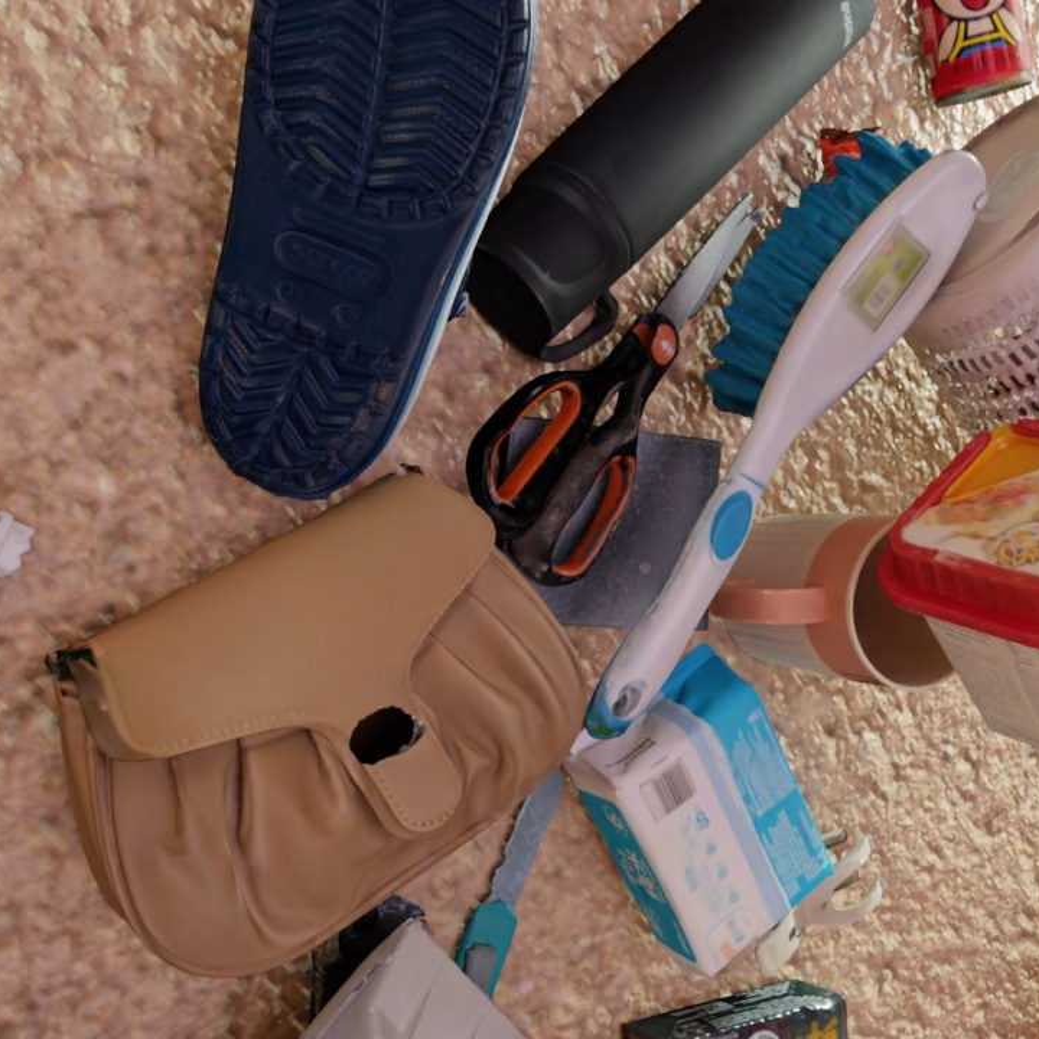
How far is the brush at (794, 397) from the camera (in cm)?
60.7
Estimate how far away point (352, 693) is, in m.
0.470
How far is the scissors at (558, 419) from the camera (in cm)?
59.8
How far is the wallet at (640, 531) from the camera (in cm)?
63.2
